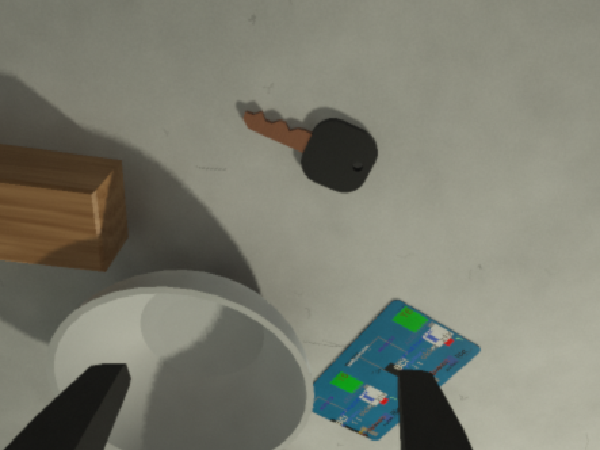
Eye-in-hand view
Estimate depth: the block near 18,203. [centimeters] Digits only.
19.9

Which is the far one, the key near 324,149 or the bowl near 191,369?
bowl

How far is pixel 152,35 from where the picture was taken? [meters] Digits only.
0.194

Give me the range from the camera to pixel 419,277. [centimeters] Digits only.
23.6

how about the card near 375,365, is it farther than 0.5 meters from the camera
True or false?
false

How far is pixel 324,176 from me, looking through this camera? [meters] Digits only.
0.211

